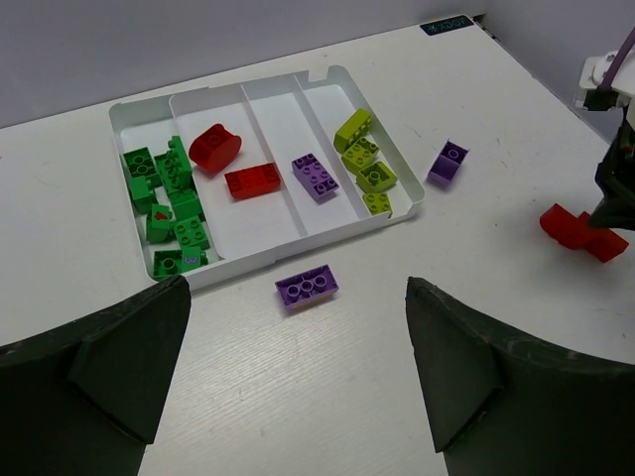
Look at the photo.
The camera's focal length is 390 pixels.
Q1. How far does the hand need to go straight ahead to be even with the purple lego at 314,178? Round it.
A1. 12 in

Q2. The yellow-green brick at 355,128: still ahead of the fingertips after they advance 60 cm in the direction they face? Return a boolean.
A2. false

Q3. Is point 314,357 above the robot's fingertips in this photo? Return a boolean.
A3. false

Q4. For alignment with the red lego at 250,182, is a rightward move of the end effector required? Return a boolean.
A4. false

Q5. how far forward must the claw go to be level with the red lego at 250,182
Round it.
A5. 11 in

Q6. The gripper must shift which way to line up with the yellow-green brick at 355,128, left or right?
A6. right

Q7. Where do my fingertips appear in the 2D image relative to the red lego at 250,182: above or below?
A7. below

